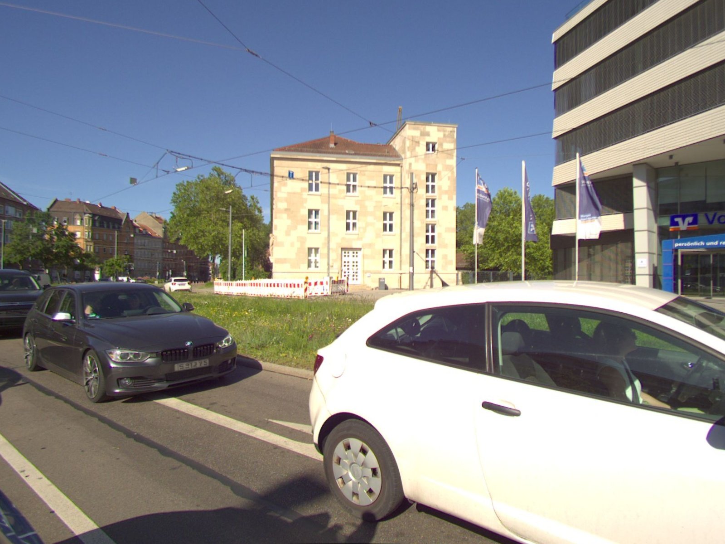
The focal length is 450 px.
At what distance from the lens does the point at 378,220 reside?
43275 mm

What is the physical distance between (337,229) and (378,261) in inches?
195

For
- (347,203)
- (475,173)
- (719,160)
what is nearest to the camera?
(475,173)

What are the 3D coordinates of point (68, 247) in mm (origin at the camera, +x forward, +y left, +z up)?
(69579, 46259, 3783)

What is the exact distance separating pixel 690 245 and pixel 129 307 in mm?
30082

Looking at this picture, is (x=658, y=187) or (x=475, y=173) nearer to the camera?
(x=475, y=173)

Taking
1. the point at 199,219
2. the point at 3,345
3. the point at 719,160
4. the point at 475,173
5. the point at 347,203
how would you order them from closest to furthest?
the point at 3,345
the point at 475,173
the point at 719,160
the point at 347,203
the point at 199,219

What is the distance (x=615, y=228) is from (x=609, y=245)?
83.1 inches

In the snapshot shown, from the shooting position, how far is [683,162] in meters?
28.9

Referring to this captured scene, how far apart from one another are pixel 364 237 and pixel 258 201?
1250 inches

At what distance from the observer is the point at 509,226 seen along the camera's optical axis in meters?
69.6

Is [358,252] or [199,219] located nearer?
[358,252]

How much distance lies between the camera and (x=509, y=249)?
6971 centimetres

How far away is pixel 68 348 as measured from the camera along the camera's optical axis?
580 centimetres

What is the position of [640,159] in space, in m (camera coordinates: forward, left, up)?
(27.90, -16.80, 6.63)

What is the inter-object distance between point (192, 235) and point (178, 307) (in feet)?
185

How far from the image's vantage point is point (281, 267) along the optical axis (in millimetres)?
41342

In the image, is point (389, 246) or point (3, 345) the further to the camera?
point (389, 246)

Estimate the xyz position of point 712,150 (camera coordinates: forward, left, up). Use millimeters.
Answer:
(26000, -19632, 6648)

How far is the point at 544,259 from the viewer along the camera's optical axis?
64.0 metres

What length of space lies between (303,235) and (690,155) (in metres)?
29.0

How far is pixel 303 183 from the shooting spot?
41.9 meters

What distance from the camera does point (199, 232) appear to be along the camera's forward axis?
61.2 meters
